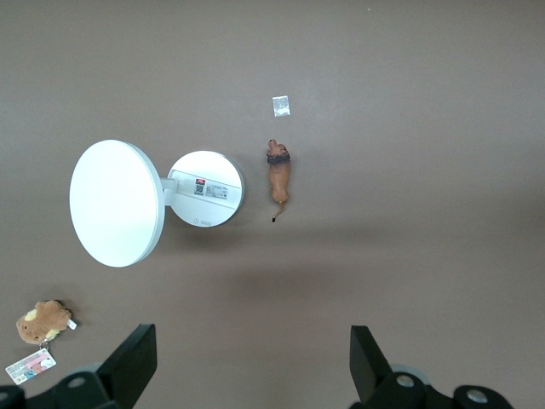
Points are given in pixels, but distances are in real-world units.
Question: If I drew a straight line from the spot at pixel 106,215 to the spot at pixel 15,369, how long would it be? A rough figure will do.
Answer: about 0.50 m

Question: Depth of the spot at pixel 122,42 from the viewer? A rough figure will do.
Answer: about 0.51 m

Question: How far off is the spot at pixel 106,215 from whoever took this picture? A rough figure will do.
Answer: about 0.30 m

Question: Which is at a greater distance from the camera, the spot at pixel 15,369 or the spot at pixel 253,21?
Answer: the spot at pixel 15,369

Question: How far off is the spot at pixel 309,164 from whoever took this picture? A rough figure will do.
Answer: about 0.53 m

